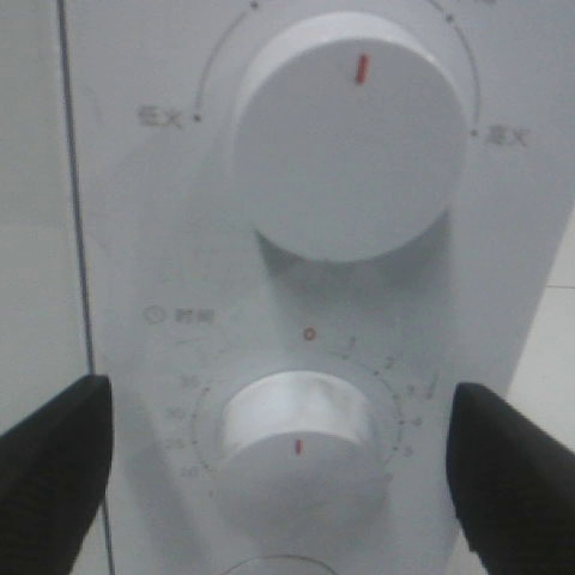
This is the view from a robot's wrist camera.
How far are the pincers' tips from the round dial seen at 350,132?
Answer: 2.4 inches
